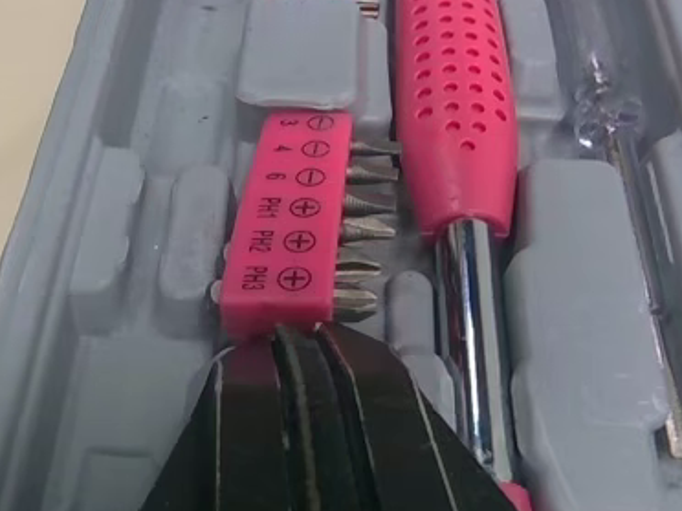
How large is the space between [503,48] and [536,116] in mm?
15

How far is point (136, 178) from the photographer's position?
120 mm

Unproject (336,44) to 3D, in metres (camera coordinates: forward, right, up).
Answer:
(0.136, -0.001, 0.039)

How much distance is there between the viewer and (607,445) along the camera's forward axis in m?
0.102

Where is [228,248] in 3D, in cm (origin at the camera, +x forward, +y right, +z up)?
(11.5, -1.8, 0.1)

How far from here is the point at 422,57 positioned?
0.458ft

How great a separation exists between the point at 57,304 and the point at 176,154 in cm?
4.2

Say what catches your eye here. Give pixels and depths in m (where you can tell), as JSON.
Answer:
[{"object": "clear tester screwdriver", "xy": [615, 140]}, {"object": "pink screwdriver handle", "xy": [453, 66], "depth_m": 0.136}]

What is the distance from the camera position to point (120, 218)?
0.116 metres

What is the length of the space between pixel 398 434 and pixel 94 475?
2.16 inches

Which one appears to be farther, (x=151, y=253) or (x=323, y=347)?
(x=151, y=253)

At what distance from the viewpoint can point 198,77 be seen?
148mm

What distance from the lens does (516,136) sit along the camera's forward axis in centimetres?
13.2

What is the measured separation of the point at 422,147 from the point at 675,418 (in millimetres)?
58

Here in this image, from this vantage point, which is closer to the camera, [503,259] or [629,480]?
[629,480]

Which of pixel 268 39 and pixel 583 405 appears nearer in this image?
pixel 583 405

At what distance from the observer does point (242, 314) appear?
105mm

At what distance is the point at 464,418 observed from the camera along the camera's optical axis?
10.4 cm
